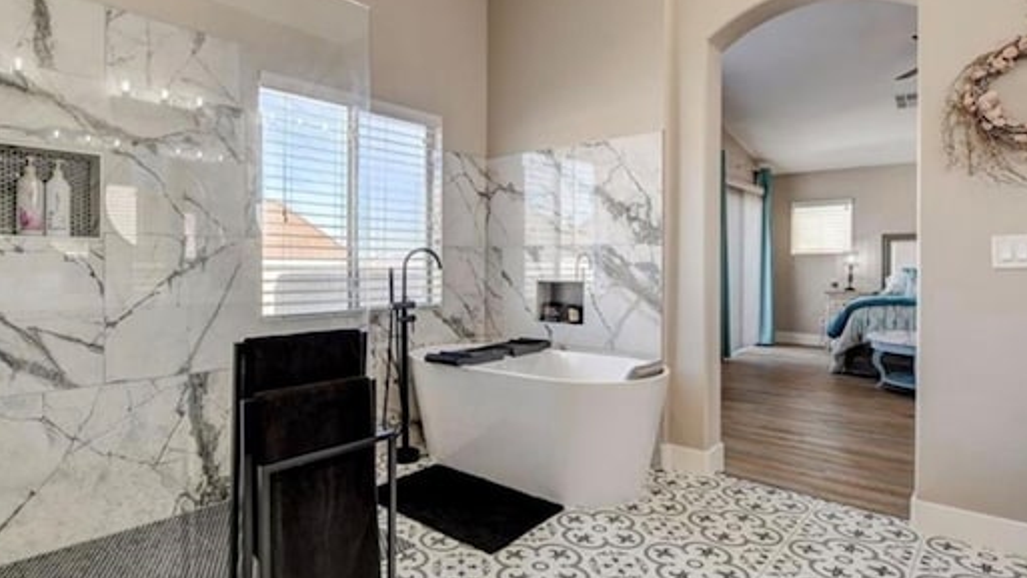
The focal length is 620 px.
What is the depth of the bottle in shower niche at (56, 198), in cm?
218.6
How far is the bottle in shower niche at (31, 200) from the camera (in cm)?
212.7
